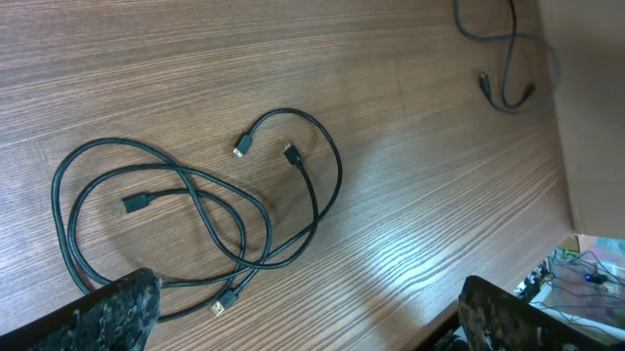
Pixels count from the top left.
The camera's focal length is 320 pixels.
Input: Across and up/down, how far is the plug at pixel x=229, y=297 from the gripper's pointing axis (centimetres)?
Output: left by 9.1 cm, then down by 19.8 cm
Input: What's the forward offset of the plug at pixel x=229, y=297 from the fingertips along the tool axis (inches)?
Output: 7.1 in
